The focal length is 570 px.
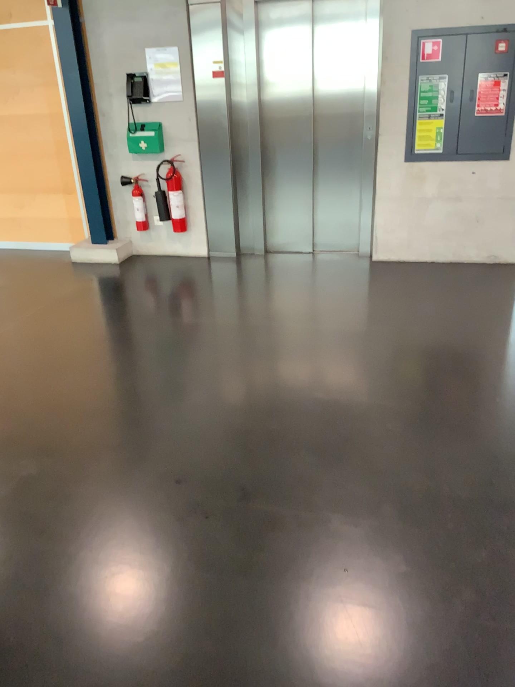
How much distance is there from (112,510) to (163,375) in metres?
1.13

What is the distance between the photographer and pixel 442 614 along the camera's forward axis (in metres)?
1.76

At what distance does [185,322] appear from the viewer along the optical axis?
157 inches

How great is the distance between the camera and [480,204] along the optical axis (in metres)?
4.70

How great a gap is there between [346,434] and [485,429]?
2.11 feet

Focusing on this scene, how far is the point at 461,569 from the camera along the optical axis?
1916 mm

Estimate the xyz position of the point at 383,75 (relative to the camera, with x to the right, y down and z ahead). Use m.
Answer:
(1.02, -2.09, 4.57)

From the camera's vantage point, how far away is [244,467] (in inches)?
97.6

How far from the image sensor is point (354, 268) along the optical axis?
4.96 metres

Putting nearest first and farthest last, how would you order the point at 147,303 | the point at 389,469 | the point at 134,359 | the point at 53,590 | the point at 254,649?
1. the point at 254,649
2. the point at 53,590
3. the point at 389,469
4. the point at 134,359
5. the point at 147,303

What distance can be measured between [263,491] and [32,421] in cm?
130

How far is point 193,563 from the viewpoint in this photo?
6.54ft

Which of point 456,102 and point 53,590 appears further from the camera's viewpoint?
point 456,102

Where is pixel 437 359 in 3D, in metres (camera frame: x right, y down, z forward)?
(1.04, 0.14, 3.28)

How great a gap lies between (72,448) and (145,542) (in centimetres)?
76

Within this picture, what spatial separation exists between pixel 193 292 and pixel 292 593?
2989 mm

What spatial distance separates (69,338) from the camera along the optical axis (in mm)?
3848

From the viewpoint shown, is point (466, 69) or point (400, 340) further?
point (466, 69)

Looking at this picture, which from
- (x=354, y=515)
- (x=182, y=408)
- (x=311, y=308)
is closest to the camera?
(x=354, y=515)

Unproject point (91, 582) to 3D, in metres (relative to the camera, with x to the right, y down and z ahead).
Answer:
(-0.56, 0.83, 1.93)

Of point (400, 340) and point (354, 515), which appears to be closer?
point (354, 515)

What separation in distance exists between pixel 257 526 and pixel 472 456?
1000 mm

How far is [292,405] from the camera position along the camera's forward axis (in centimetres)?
293
